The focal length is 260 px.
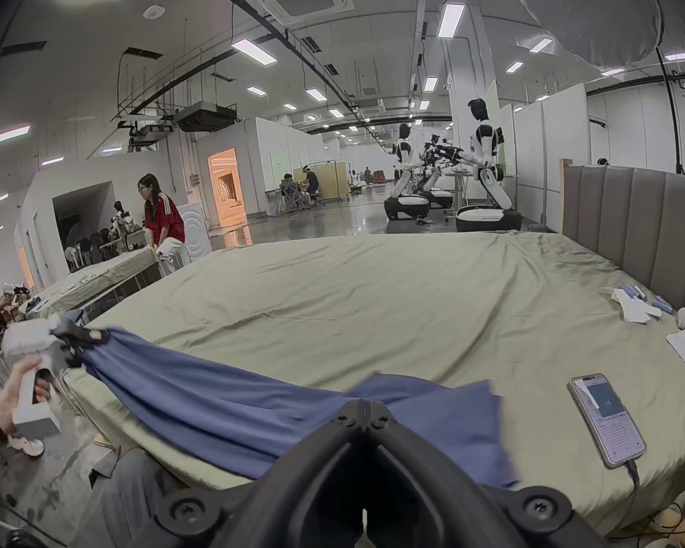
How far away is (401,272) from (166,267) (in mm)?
2113

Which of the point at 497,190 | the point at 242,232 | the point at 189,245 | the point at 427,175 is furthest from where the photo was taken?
the point at 242,232

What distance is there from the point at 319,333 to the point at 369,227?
3.68 meters

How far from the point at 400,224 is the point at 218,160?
6664mm

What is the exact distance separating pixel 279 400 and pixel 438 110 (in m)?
9.10

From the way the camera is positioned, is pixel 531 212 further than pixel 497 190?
Yes

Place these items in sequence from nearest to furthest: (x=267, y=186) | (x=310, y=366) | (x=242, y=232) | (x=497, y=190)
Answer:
(x=310, y=366) < (x=497, y=190) < (x=242, y=232) < (x=267, y=186)

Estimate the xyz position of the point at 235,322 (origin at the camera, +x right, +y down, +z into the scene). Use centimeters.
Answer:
(-24.3, 10.6, 54.1)

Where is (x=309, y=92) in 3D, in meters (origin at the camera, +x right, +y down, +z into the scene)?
(-1.083, -5.510, 6.569)

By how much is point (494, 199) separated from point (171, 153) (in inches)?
334.57

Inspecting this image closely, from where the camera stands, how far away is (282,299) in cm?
64.0

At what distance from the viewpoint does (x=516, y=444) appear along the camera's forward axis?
0.633 feet

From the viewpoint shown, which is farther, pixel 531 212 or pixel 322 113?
pixel 322 113

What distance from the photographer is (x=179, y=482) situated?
0.728ft

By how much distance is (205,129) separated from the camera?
622.6cm

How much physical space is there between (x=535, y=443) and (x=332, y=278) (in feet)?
2.06

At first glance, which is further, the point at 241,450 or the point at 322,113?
the point at 322,113

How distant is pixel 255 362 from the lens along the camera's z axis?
1.344 ft

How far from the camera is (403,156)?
3.67 m

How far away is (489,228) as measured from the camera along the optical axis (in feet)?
7.59

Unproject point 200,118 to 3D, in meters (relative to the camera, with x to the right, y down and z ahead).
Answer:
(-3.837, -4.209, 5.476)

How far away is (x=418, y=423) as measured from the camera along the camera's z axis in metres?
0.22

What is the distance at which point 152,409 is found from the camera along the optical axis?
11.85 inches
